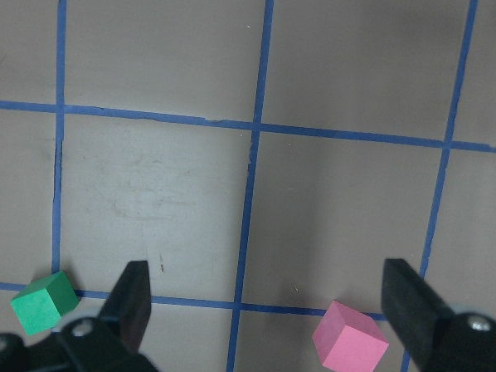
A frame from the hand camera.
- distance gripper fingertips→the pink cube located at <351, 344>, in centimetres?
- The pink cube located at <351, 344> sits 36.6 centimetres from the gripper's fingertips.
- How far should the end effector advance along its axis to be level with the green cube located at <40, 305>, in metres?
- The approach-axis offset between the TCP and the green cube located at <40, 305> is 0.257 metres.
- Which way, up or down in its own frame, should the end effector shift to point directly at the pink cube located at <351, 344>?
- To aim directly at the pink cube located at <351, 344>, the end effector must shift, in its own frame, down.
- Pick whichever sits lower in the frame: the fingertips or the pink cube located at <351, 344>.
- In the frame, the pink cube located at <351, 344> appears lower than the fingertips.
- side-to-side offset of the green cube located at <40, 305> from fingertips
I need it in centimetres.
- To be in line with the green cube located at <40, 305>, the fingertips should slide 24.7 centimetres left.
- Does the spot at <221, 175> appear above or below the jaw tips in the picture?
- In the picture, the spot at <221, 175> is above the jaw tips.
